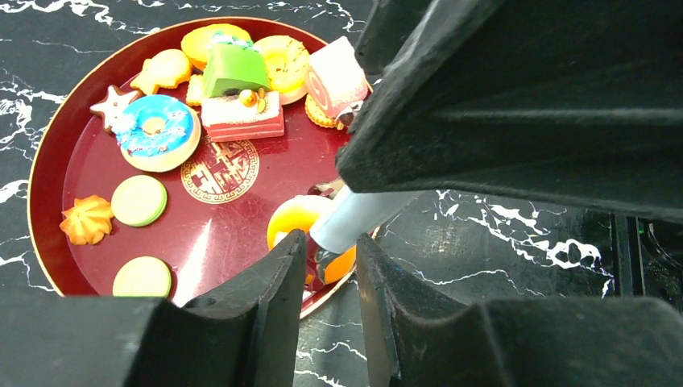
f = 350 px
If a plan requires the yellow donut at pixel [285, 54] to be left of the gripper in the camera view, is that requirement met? Yes.
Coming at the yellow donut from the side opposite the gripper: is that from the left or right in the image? Left.
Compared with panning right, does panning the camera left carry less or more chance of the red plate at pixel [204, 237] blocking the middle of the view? More.
